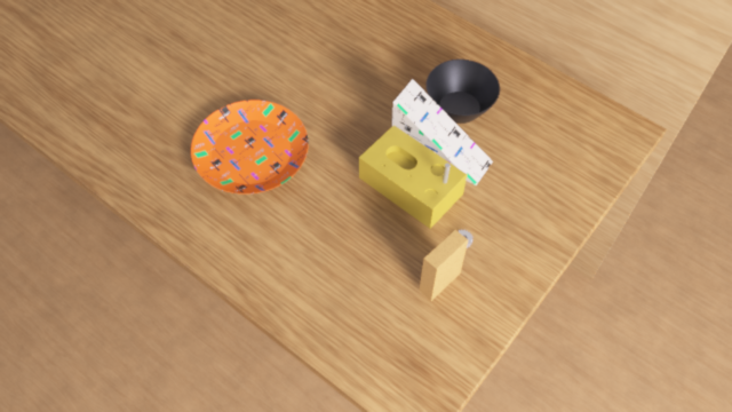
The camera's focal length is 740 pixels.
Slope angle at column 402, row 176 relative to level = 0°
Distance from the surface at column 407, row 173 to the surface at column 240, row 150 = 30.8 cm
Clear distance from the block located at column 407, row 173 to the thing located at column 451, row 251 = 7.0 cm
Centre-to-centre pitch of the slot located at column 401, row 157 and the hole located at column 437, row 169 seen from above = 6.4 cm
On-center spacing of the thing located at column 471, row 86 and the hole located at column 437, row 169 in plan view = 19.0 cm
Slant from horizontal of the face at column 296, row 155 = 29°
